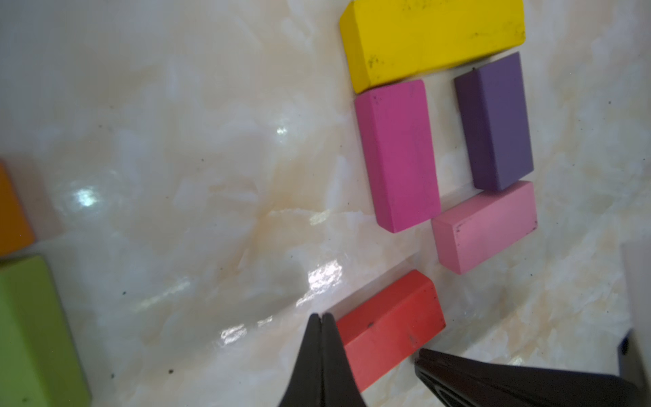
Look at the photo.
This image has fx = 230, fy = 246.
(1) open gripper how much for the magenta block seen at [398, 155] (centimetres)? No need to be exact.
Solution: approx. 3cm
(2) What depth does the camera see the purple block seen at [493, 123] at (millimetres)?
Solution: approx. 113mm
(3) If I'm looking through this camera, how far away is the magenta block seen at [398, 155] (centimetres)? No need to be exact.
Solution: approx. 10cm
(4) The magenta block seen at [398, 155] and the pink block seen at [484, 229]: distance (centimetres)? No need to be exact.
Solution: approx. 7cm
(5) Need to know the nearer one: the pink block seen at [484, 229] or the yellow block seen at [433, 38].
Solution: the yellow block
